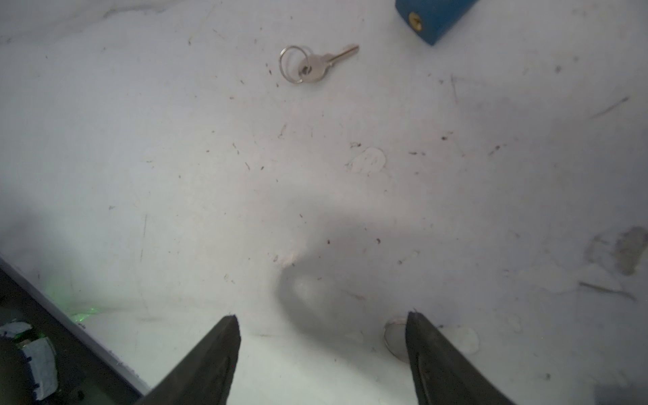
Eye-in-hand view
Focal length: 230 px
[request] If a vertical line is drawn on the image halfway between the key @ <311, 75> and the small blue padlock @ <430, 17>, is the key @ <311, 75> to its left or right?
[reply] left
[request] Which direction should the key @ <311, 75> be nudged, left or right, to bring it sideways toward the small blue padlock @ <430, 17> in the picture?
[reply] right
